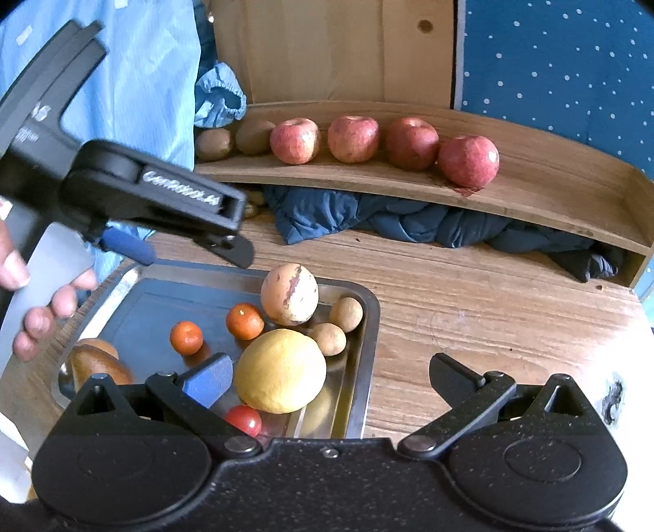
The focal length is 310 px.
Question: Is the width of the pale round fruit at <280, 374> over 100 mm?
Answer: No

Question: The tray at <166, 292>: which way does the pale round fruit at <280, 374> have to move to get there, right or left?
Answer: Left

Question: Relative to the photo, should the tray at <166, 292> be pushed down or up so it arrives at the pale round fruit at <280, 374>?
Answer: Down

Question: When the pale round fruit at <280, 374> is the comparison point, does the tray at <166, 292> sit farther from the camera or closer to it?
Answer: Farther

